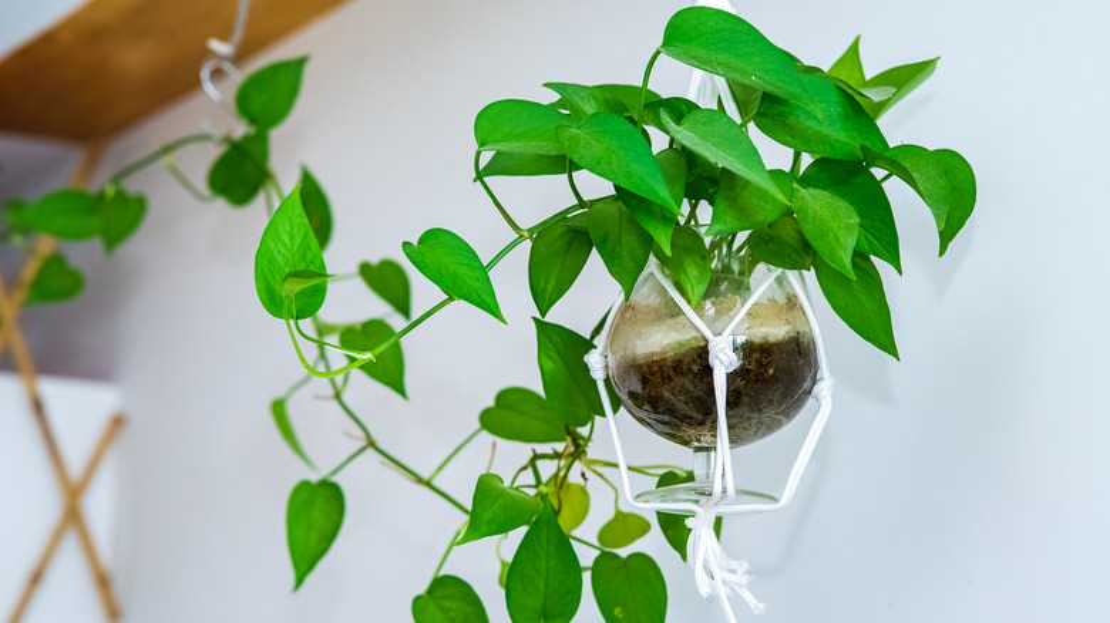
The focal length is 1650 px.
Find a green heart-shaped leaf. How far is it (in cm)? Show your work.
Location: (732, 51)
Edges: (668, 22), (809, 94)
Size in pixels = sqrt((809 - 668)**2 + (94 - 22)**2) = 158 px
Physical size ~ 8.6 cm
Distance from the camera = focal length * physical size / size in pixels = 1650 * 8.6 / 158 = 89.8 cm
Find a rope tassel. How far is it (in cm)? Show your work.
Location: (717, 566)
Edges: (689, 518), (753, 613)
Size in pixels = sqrt((753 - 689)**2 + (613 - 518)**2) = 115 px
Physical size ~ 6.7 cm
Distance from the camera = focal length * physical size / size in pixels = 1650 * 6.7 / 115 = 96.1 cm
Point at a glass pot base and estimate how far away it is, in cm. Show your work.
Location: (696, 495)
Edges: (636, 495), (777, 499)
Size in pixels = sqrt((777 - 636)**2 + (499 - 495)**2) = 141 px
Physical size ~ 8.3 cm
Distance from the camera = focal length * physical size / size in pixels = 1650 * 8.3 / 141 = 97.1 cm
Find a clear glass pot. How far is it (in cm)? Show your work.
Location: (686, 370)
Edges: (609, 373), (814, 353)
Size in pixels = sqrt((814 - 609)**2 + (373 - 353)**2) = 206 px
Physical size ~ 12.0 cm
Distance from the camera = focal length * physical size / size in pixels = 1650 * 12.0 / 206 = 96.1 cm
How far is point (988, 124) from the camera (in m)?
1.14
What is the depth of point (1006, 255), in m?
1.12
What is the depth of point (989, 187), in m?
1.13
